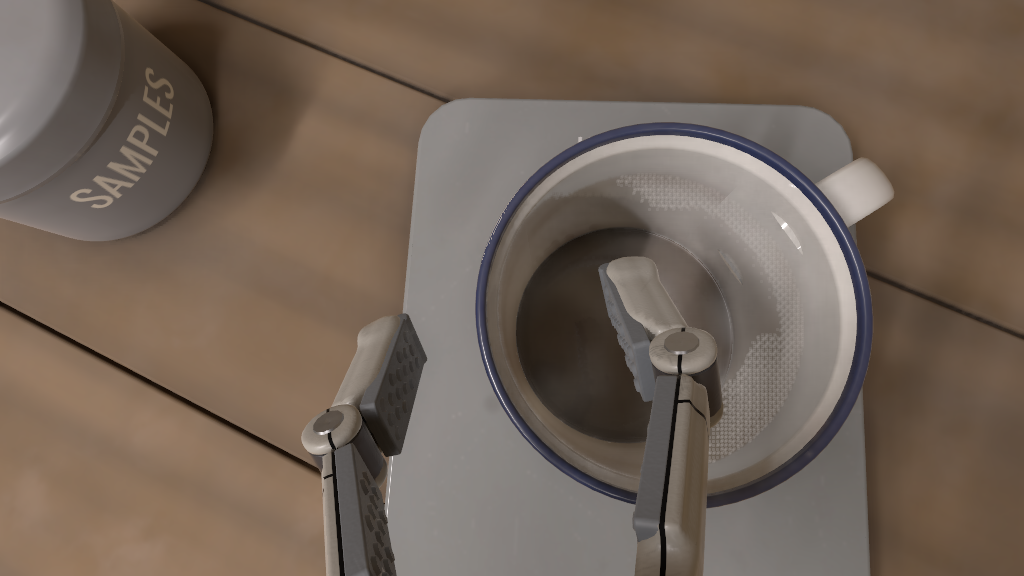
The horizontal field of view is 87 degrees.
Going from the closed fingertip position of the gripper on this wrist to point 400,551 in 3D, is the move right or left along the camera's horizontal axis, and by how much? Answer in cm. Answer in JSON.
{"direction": "left", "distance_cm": 3.9}

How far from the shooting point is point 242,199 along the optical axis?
238mm

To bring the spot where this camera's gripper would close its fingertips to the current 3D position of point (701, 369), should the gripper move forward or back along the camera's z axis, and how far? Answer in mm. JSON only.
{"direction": "back", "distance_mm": 35}

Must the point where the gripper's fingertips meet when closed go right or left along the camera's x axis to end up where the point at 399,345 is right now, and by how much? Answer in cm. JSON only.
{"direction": "left", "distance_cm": 2.6}

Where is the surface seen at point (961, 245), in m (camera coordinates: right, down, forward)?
(0.179, -0.017, 0.215)

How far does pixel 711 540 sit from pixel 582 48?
0.205 metres

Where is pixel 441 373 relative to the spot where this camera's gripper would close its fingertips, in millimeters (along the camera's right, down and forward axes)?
(-26, 19, 73)

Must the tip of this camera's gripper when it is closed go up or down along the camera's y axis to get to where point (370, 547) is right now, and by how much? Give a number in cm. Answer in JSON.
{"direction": "down", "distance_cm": 2.6}

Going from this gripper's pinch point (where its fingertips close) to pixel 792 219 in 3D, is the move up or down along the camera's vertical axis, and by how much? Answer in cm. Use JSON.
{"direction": "up", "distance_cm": 3.0}

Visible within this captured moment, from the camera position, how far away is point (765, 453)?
122 mm

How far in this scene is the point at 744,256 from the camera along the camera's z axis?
0.546 ft

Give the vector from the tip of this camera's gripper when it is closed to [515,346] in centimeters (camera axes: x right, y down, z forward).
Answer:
(0.2, 0.8, 6.2)

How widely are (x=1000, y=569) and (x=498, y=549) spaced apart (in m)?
0.182

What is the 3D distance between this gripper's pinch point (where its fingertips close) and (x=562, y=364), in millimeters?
72

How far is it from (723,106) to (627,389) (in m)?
0.117

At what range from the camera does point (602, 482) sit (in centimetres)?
11.6

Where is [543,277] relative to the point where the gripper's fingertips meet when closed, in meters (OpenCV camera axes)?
(0.013, -0.017, 0.074)

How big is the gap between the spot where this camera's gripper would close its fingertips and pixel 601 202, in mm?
64

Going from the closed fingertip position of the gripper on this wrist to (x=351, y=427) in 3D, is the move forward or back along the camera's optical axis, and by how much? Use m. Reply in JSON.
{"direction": "back", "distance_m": 0.025}

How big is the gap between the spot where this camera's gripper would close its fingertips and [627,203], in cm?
7.2
